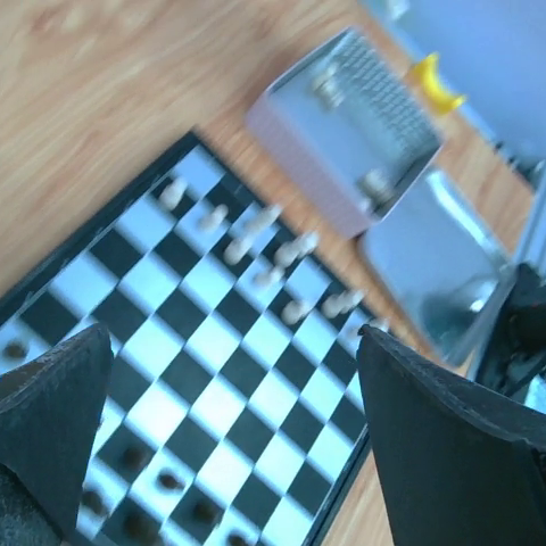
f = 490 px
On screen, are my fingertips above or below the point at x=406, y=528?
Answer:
In the 2D image, the fingertips are above the point at x=406, y=528.
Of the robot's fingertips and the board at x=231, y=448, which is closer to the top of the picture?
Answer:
The robot's fingertips are closer to the top edge than the board at x=231, y=448.
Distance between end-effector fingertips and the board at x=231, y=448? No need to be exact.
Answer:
Something like 27cm.
